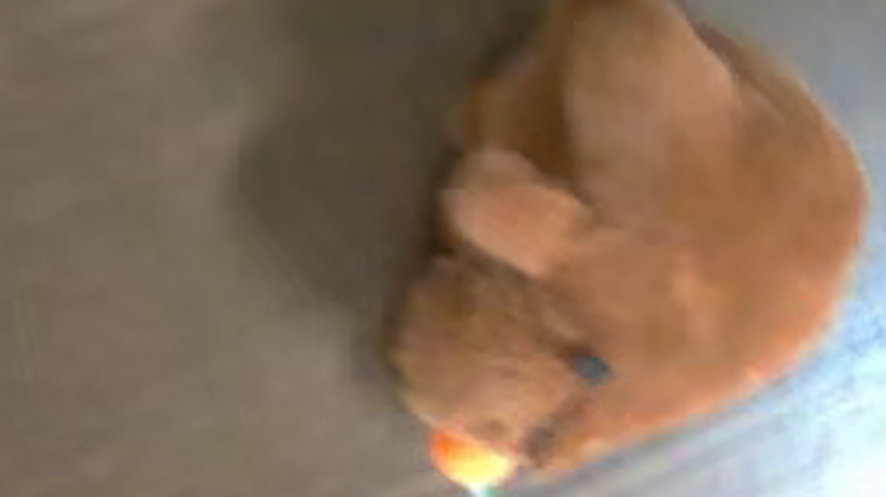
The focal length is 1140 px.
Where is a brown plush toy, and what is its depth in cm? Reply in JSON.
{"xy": [653, 201], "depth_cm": 22.2}
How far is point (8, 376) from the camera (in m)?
0.29
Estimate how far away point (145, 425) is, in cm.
29.7
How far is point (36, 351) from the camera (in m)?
0.29
